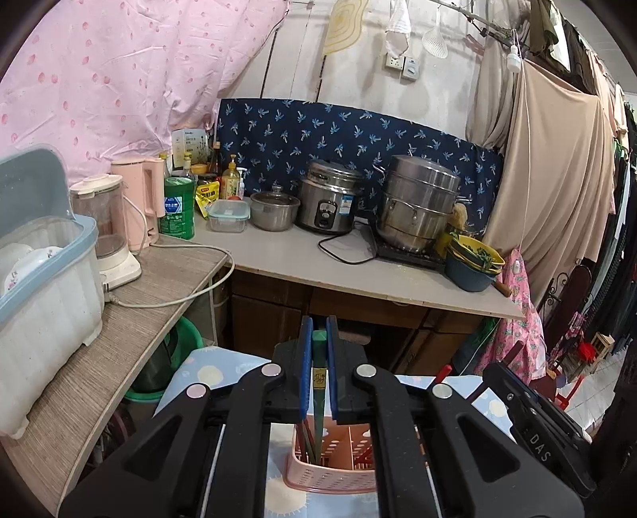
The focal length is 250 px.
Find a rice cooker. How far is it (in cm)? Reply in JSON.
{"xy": [330, 187], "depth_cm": 85.5}
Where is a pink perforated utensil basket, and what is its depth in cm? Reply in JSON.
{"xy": [343, 443], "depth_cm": 23.1}
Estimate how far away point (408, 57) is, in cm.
85.2
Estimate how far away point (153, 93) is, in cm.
52.1
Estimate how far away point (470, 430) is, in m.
0.05
